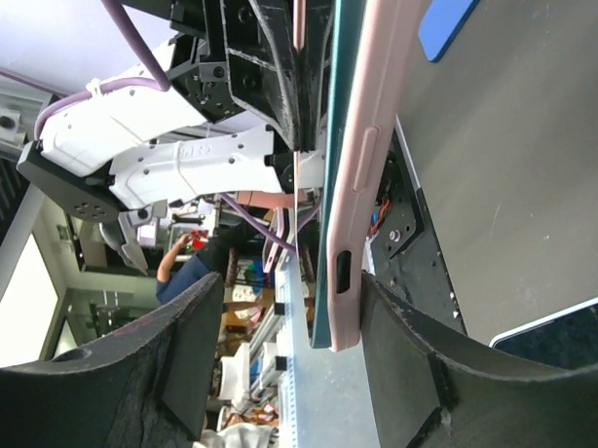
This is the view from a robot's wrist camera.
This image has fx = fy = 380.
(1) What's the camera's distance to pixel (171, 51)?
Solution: The camera is 31.5 centimetres from pixel (171, 51).
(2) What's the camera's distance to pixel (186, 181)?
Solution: The camera is 43.4 centimetres from pixel (186, 181).
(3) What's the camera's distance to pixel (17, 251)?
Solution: The camera is 367.2 centimetres from pixel (17, 251).
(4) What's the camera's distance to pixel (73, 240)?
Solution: The camera is 448.2 centimetres from pixel (73, 240).
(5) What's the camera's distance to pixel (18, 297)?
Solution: The camera is 381.7 centimetres from pixel (18, 297).
